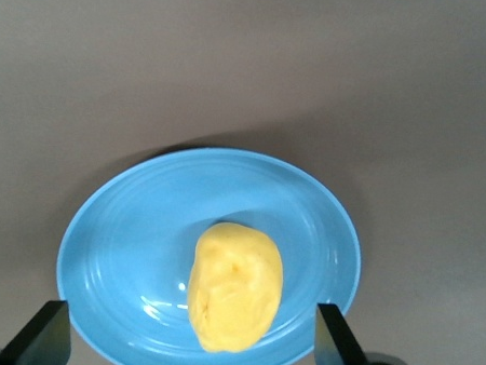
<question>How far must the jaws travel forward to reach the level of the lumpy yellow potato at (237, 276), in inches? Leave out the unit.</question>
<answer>3.2</answer>
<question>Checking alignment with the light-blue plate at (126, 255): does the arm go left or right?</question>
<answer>left</answer>
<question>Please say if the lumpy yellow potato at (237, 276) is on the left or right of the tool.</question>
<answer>right</answer>
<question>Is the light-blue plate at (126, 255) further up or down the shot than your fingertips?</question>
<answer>up</answer>
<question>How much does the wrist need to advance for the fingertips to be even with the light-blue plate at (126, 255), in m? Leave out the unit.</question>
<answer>0.118</answer>
